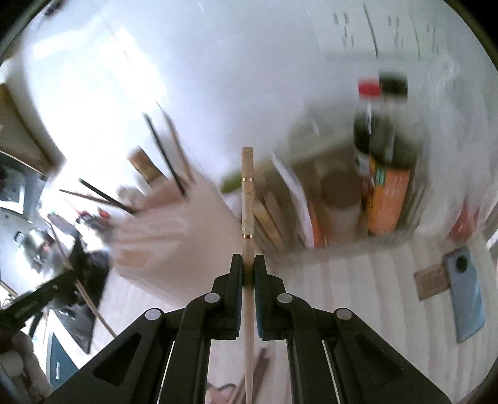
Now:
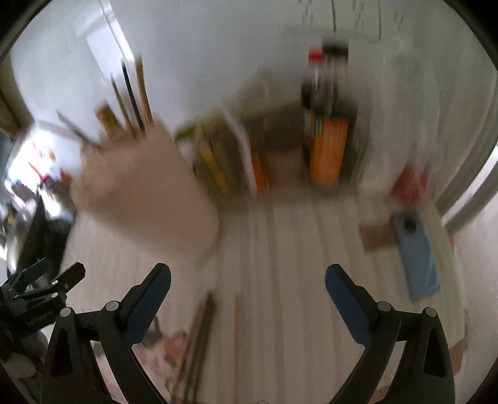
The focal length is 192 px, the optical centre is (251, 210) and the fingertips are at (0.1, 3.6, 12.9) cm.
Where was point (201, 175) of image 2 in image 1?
[253, 231]
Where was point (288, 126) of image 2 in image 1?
[343, 171]
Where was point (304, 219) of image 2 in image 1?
[361, 273]
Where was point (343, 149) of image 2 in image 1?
[403, 198]
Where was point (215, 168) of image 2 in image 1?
[268, 223]
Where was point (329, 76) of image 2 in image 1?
[388, 118]
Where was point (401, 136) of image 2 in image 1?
[458, 176]
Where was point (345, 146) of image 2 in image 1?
[406, 194]
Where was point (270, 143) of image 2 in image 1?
[327, 194]
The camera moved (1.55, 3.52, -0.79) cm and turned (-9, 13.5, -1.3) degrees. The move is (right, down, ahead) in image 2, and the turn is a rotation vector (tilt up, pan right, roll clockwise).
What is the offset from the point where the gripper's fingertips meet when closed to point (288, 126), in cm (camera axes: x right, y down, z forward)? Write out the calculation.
Same point in image 1: (343, 171)
Lens distortion: too large to triangulate
Depth ≈ 26.0 cm
Right of the camera ≈ 5.4 cm
Down from the camera ≈ -12.4 cm
From the fingertips = (right, down, depth) - fingertips = (5.4, -12.4, 26.0) - (0.1, 3.6, 12.9) = (5.3, -16.0, 13.1) cm
Would the fingertips close on that exact spot? no
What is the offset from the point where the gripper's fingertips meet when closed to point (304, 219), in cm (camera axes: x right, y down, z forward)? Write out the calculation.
Same point in image 1: (361, 273)
Lens distortion: too large to triangulate
Depth ≈ 24.7 cm
Right of the camera ≈ 7.0 cm
Down from the camera ≈ 1.2 cm
From the fingertips = (right, down, depth) - fingertips = (7.0, 1.2, 24.7) - (0.1, 3.6, 12.9) = (6.9, -2.4, 11.8) cm
Would the fingertips close on that exact spot? no
